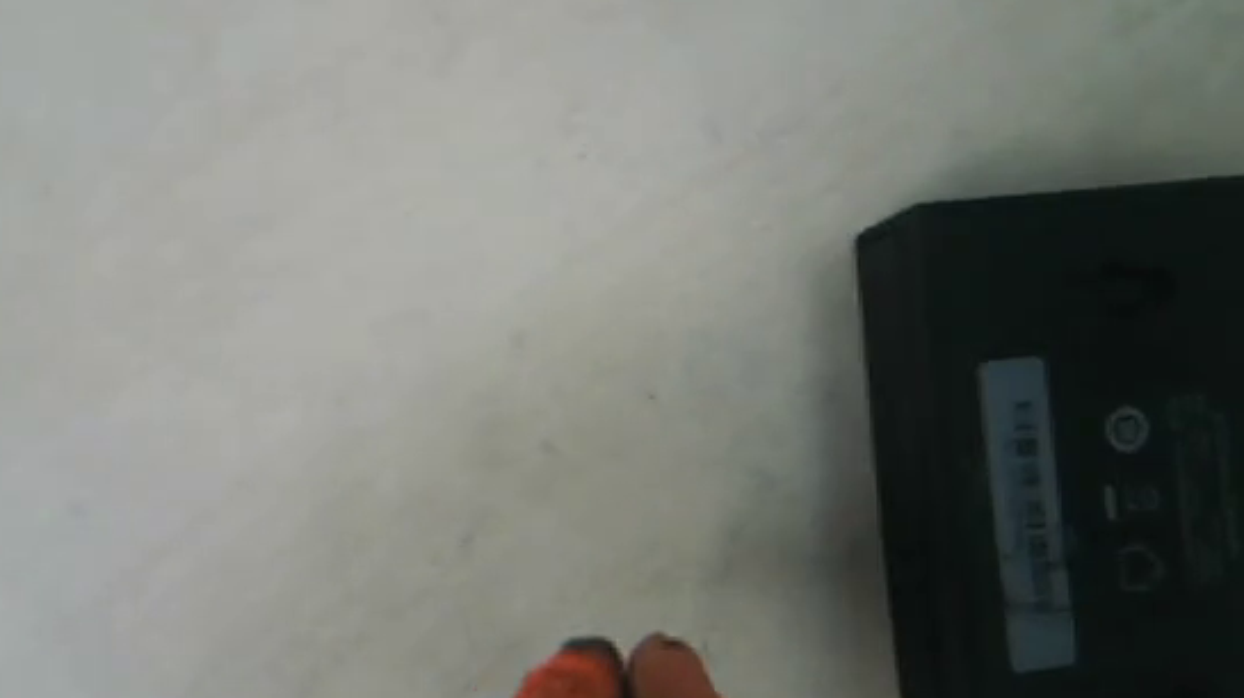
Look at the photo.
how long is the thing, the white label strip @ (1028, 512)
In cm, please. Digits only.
3.9
